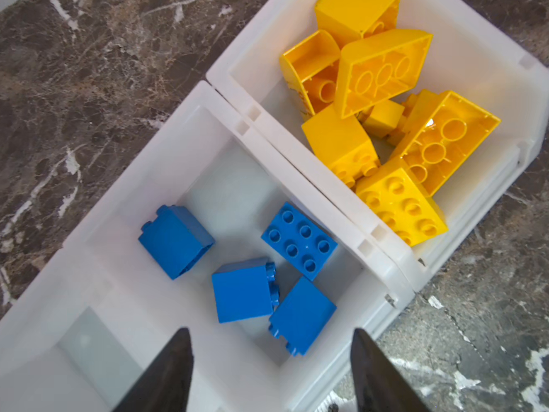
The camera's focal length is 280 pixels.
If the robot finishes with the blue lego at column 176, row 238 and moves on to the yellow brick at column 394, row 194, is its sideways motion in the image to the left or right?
Right.
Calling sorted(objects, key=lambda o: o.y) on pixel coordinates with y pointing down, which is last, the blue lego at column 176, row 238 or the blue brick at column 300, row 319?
The blue brick.
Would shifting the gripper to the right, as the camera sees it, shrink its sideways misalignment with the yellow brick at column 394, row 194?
Yes.
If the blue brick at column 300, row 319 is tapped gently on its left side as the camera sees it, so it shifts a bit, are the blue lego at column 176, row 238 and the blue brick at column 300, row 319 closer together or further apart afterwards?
Further apart.
